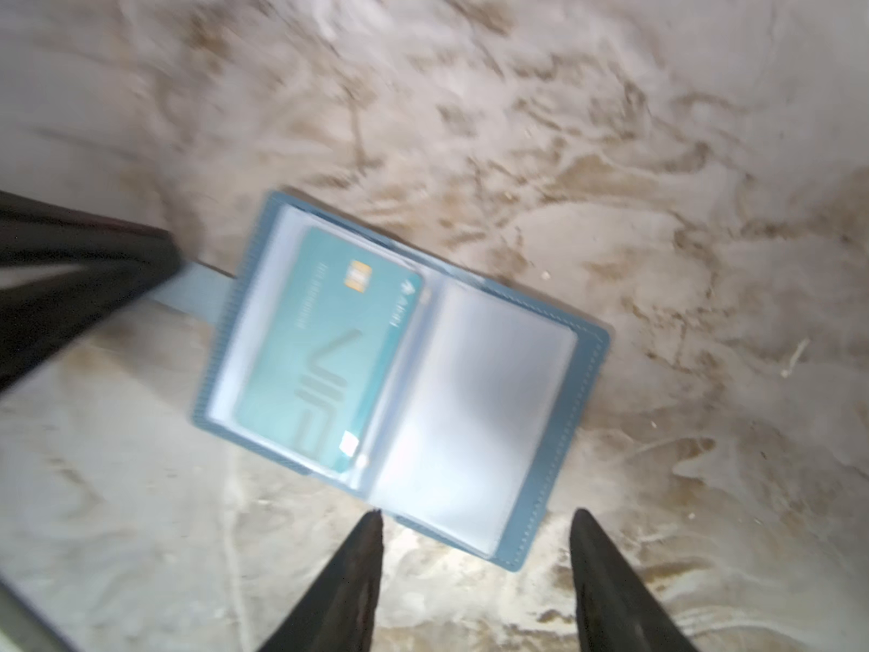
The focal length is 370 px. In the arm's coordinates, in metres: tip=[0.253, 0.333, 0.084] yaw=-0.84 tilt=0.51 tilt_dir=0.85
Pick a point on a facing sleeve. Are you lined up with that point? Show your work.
Facing sleeve: pixel (472, 406)
Going straight down, the gripper lands at: (488, 459)
Gap right in the picture: about -0.007 m
Gap up in the picture: about 0.020 m
Picture right, in the arm's axes = (cos(yaw), sin(yaw)) = (cos(-0.84), sin(-0.84)) = (0.667, -0.745)
Picture up, in the arm's axes = (-sin(yaw), cos(yaw)) = (0.745, 0.667)
Move = gap right * picture right + gap up * picture up = -0.007 * (0.667, -0.745) + 0.020 * (0.745, 0.667) = (0.010, 0.019) m
Target = tip + move = (0.253, 0.333) + (0.010, 0.019) = (0.263, 0.352) m
Length of the move = sqrt(0.010^2 + 0.019^2) = 0.021 m
Lined up (within 0.02 m)? 0.021 >= 0.02, so no
